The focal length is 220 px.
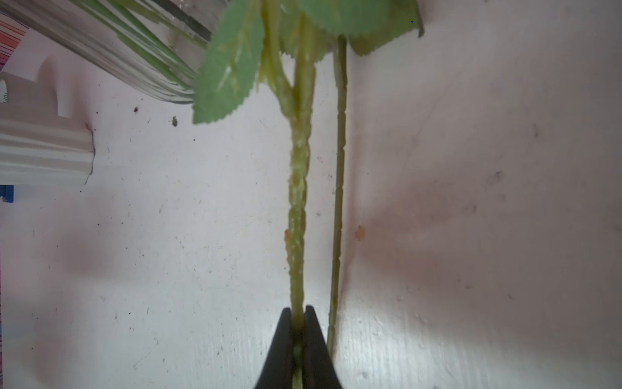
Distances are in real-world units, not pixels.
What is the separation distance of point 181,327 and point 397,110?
0.760 ft

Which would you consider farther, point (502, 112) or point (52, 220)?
point (52, 220)

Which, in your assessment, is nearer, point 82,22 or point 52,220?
point 82,22

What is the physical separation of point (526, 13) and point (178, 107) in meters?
0.233

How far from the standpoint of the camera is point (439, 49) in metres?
0.106

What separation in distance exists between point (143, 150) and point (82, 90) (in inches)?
7.07

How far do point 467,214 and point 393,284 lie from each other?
48 mm

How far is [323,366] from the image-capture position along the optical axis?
6.3cm

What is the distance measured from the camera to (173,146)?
0.201 meters

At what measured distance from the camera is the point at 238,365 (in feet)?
0.533

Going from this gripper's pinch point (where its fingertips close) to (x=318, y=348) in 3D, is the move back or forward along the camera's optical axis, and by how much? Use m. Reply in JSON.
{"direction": "back", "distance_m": 0.026}

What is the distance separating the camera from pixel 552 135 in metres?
0.088

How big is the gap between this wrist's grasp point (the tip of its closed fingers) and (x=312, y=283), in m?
0.041

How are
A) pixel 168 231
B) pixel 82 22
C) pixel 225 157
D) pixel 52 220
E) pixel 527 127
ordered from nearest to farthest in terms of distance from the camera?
1. pixel 527 127
2. pixel 82 22
3. pixel 225 157
4. pixel 168 231
5. pixel 52 220

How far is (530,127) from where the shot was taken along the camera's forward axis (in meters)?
0.091

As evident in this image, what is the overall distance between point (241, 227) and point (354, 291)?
89 millimetres

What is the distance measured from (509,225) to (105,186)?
365 mm

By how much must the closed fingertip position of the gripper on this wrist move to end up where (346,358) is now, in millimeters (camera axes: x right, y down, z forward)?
(26, 38, 30)

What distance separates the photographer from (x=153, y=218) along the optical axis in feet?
0.703

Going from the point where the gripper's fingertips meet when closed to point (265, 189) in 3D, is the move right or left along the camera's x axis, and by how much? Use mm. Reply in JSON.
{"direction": "left", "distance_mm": 25}

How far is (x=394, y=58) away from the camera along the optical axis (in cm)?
11.5

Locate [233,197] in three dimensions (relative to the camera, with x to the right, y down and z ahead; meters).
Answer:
(-0.051, 0.003, 0.166)

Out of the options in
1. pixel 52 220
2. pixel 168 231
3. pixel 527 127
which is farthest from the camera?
pixel 52 220

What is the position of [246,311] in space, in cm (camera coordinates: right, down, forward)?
(-3.9, 8.0, 16.0)

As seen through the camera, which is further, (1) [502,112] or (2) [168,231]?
(2) [168,231]

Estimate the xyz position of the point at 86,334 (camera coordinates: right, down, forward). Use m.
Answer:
(-0.276, 0.169, 0.280)

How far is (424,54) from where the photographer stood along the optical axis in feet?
0.358
